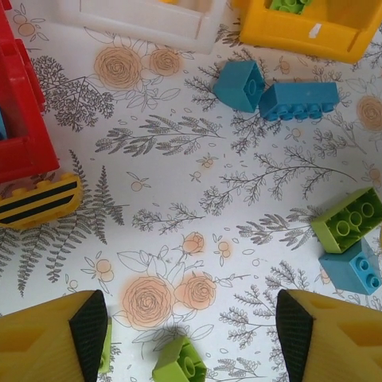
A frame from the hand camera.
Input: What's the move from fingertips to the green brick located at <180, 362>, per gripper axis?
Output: 7 mm left, then 131 mm down, then 73 mm forward.
